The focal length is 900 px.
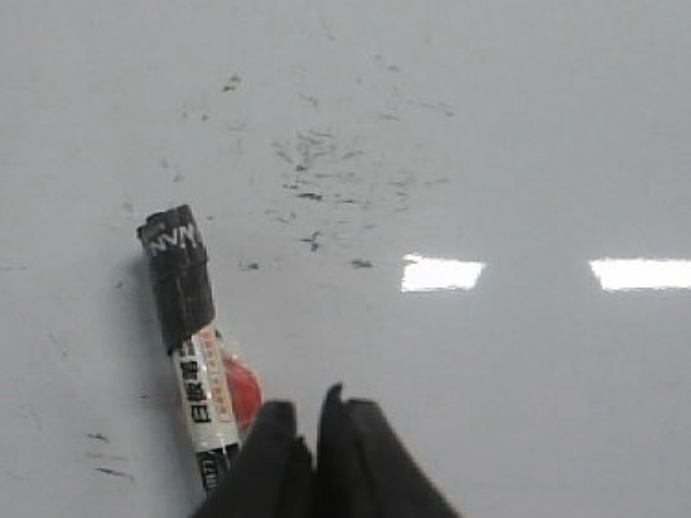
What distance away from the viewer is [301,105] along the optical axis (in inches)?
13.08

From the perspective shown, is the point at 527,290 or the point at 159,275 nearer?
the point at 159,275

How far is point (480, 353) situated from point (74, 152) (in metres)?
0.165

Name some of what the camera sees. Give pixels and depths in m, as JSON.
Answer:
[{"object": "marker", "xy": [194, 345], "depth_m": 0.298}]

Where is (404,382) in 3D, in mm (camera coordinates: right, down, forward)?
(21, 44, 326)

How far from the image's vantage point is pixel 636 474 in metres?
0.323

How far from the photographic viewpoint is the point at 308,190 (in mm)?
330

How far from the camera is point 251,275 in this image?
0.328 meters

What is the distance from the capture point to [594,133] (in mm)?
333

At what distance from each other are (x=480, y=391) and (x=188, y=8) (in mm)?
176

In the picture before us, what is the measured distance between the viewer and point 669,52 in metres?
0.336

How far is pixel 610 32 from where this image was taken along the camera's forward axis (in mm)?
336

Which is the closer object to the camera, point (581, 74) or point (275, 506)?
point (275, 506)

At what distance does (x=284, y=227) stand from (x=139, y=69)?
8.0 cm

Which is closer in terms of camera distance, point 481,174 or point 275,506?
point 275,506

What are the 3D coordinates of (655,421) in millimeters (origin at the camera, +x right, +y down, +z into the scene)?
(110, 57, 324)

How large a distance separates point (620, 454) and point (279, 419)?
24.1 centimetres

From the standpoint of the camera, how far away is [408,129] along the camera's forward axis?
332 mm
